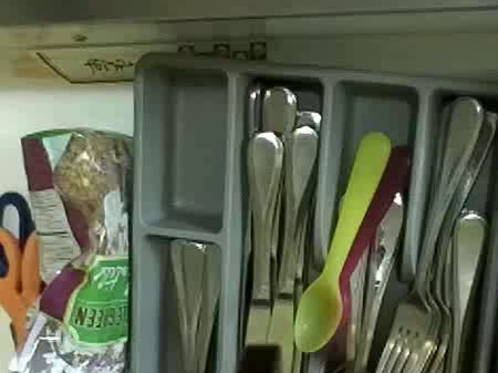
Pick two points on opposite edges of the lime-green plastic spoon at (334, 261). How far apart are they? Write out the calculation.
Real span: about 15.8 cm
Edge pixels: (308, 352), (372, 133)
Apparent span = sqrt((372 - 308)^2 + (352 - 133)^2) = 228 px
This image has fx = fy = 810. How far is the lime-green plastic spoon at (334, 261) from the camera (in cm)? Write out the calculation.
Distance = focal length * real span / apparent span = 810 * 15.8 / 228 = 56.1 cm
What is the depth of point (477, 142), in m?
0.526
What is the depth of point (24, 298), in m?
0.634
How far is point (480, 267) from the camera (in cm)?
54.8
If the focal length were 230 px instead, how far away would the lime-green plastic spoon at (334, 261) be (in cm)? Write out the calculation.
Distance = focal length * real span / apparent span = 230 * 15.8 / 228 = 15.9 cm
